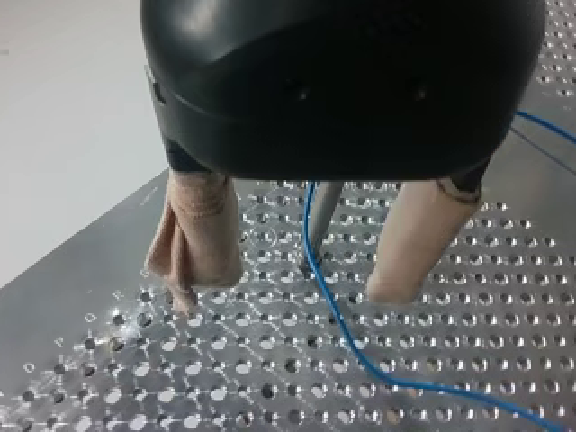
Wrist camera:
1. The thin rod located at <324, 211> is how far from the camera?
29.6 cm
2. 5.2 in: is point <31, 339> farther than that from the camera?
Yep
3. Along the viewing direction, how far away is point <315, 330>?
32.7 cm
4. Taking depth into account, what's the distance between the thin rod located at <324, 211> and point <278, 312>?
7.5 cm
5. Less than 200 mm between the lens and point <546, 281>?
Nope
